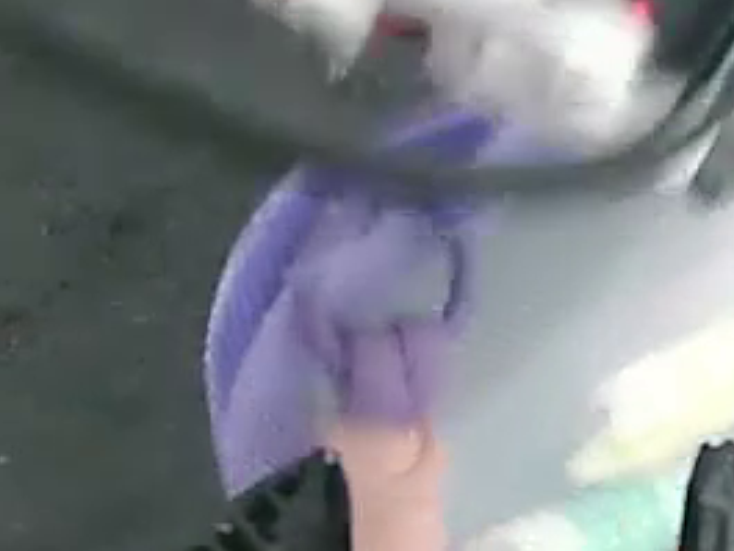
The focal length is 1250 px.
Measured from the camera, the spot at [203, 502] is 9.6 inches away.
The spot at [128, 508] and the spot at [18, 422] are 1.2 inches apart.
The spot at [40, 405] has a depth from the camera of 10.0 inches.
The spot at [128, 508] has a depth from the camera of 9.5 inches.
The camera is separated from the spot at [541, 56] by 4.5 inches.
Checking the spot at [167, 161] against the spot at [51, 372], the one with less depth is the spot at [51, 372].
